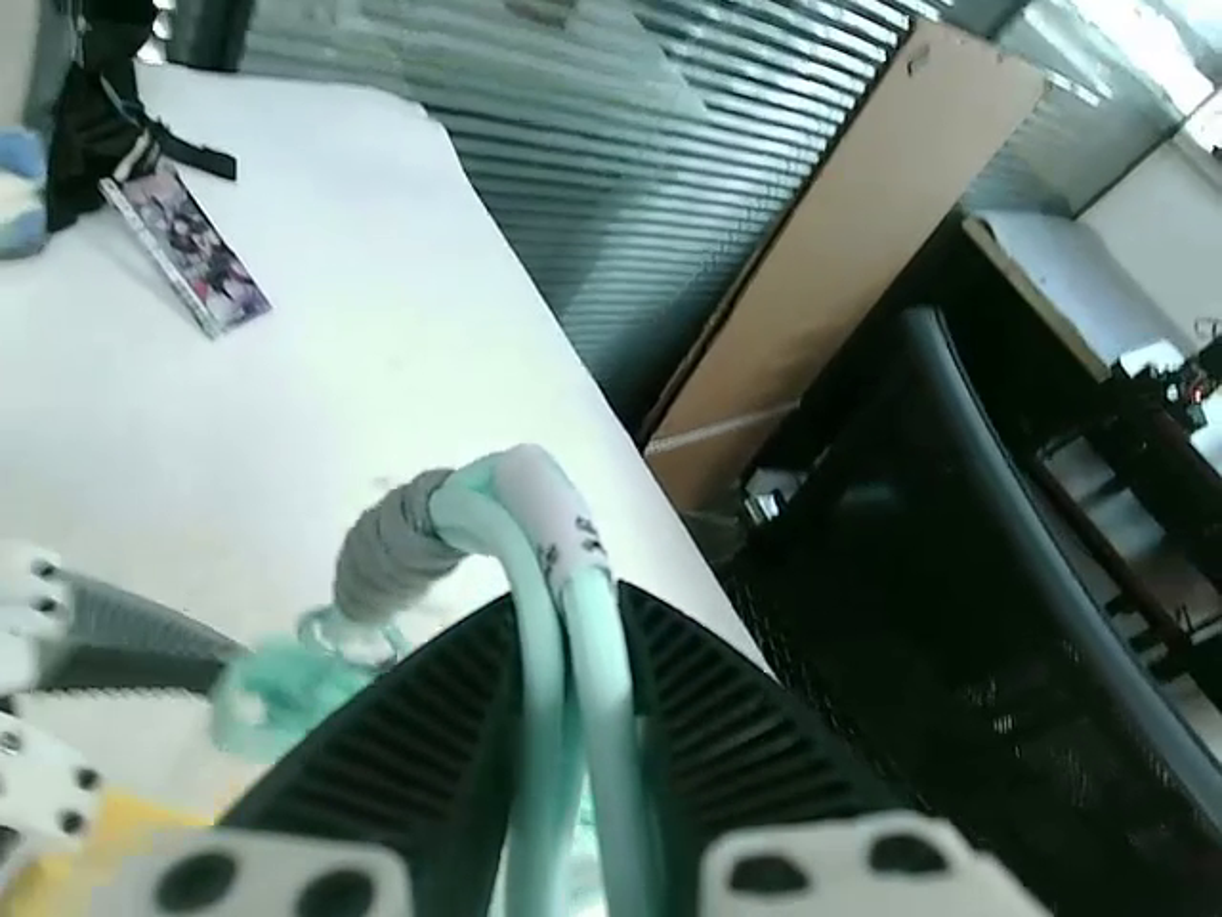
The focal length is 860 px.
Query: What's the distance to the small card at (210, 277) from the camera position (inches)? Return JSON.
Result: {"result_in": 20.2}
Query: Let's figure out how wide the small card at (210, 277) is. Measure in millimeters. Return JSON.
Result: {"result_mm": 42}
